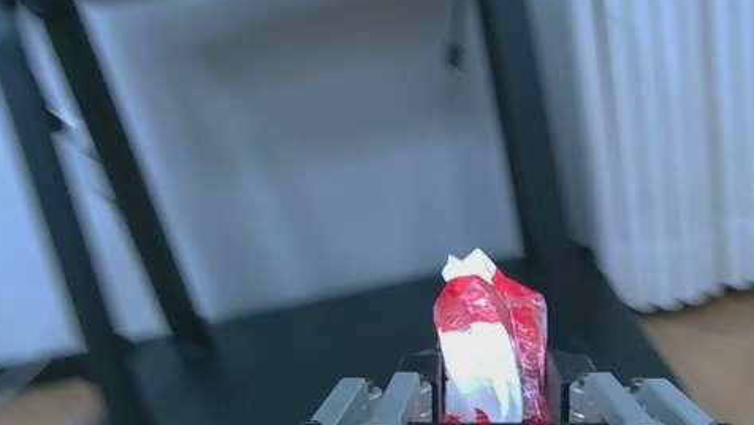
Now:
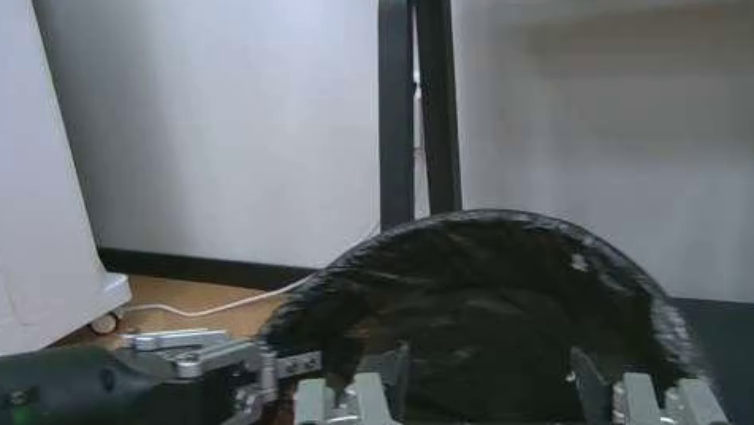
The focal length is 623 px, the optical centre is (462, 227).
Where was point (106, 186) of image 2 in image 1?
out of view
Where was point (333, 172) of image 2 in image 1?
[14, 242]
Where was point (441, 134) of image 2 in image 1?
[117, 171]
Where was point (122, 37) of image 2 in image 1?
out of view
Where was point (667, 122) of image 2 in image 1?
[359, 111]
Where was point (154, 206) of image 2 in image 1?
out of view
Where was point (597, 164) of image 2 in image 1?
[305, 166]
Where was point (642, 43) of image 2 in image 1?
[312, 38]
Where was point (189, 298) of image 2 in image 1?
out of view
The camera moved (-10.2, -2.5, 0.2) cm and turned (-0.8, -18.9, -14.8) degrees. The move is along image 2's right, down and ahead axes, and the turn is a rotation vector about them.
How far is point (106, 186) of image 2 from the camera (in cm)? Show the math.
Match in image 1: out of view, so can't triangulate
Estimated depth ≈ 136.2 cm
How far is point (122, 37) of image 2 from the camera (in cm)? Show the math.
Match in image 1: out of view, so can't triangulate
Estimated depth ≈ 121.2 cm
